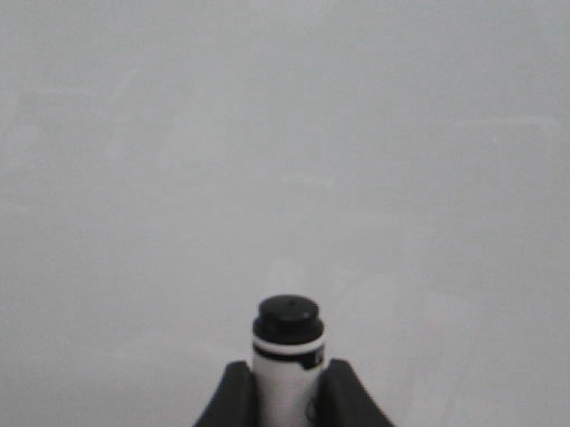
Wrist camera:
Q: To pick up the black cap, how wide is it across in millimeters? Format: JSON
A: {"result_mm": 14}
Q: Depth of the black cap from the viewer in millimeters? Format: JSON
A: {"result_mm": 112}
